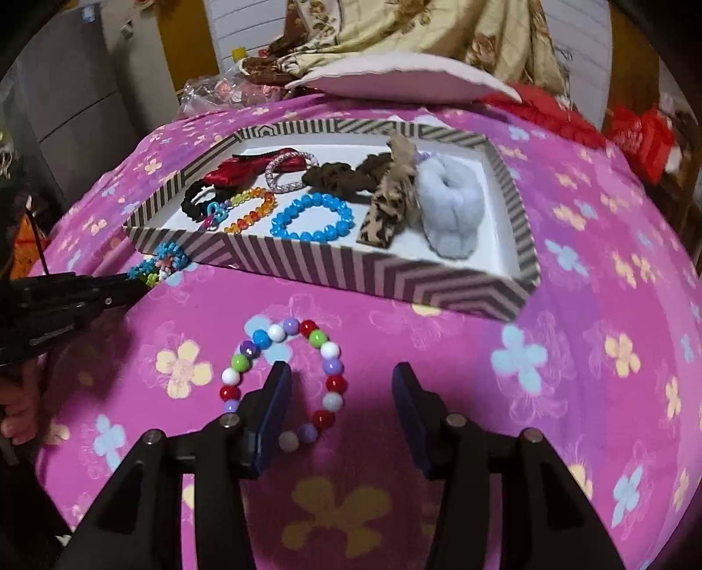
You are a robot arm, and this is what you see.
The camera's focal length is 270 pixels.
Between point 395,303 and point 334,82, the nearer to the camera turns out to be point 395,303.
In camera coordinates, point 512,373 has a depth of 11.8cm.
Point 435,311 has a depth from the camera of 14.7cm.
